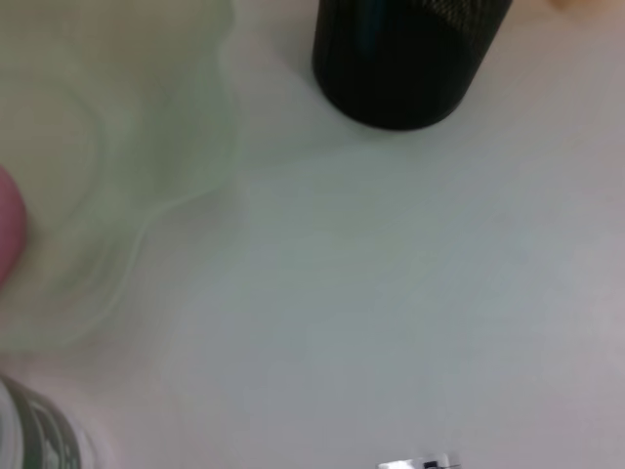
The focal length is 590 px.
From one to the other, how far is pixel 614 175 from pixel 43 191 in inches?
10.44

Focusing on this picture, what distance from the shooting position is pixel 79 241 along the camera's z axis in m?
0.250

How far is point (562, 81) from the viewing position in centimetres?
31.7

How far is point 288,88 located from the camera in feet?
0.969

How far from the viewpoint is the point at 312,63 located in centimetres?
29.7

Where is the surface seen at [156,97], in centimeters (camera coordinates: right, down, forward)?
(-7.1, -6.7, 28.6)

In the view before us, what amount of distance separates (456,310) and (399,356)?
1.28 inches

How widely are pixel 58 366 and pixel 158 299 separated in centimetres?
4.4

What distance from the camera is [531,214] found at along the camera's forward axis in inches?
10.86

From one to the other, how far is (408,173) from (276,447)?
136mm

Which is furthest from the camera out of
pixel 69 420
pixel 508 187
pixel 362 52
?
pixel 508 187

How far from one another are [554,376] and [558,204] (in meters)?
0.083

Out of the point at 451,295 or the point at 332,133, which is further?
the point at 332,133

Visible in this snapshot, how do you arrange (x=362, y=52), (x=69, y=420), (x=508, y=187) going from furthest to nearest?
(x=508, y=187) → (x=362, y=52) → (x=69, y=420)

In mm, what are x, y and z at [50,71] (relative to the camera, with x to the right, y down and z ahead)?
(-122, -79, 287)

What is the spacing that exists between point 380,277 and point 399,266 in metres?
0.010

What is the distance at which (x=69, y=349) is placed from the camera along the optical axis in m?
0.230

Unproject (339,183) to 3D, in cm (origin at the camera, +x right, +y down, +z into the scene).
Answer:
(1.5, -2.5, 27.3)

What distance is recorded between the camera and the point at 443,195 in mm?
276

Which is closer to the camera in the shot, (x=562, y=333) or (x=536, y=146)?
(x=562, y=333)

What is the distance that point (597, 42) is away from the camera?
1.090ft

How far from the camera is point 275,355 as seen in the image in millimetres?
236

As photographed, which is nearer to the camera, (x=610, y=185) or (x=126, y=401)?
(x=126, y=401)
